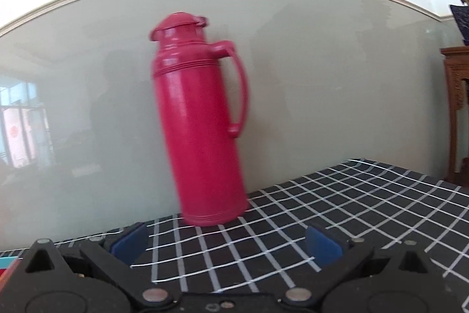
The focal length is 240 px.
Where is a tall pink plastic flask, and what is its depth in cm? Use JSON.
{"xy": [201, 129], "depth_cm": 39.5}
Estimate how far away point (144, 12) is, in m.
0.431
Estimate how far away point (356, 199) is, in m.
0.396
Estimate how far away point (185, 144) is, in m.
0.404
